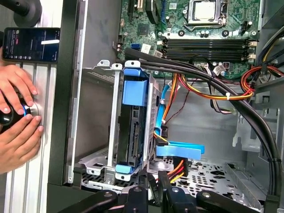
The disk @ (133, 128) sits 8 inches from the camera.
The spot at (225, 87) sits 9 inches from the camera.
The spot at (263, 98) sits 10 inches from the camera.
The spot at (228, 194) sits 8 inches from the camera.
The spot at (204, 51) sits 12 inches from the camera.
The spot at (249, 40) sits 11 inches from the camera.
